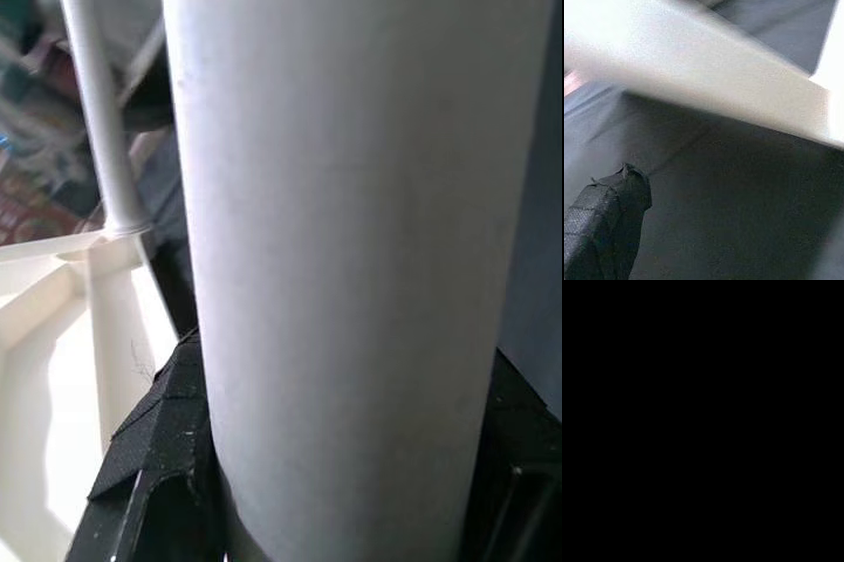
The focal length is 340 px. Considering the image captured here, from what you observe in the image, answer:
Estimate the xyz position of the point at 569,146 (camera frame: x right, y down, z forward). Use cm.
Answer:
(-22.6, 1.1, 60.2)

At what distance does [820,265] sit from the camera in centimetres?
22.1

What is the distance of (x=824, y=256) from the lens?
0.225m

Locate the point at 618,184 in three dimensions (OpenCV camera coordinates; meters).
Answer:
(-0.021, 0.011, 0.088)

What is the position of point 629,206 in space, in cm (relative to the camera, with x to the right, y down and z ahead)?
(-1.9, 1.7, 9.0)

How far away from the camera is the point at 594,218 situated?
0.076 m

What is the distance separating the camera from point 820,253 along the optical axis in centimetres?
22.7

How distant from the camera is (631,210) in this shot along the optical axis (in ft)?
0.300

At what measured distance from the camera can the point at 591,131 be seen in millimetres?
606

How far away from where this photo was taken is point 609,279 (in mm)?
78

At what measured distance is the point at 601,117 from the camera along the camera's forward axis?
2.052 feet

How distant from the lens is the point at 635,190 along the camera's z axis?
0.310 ft
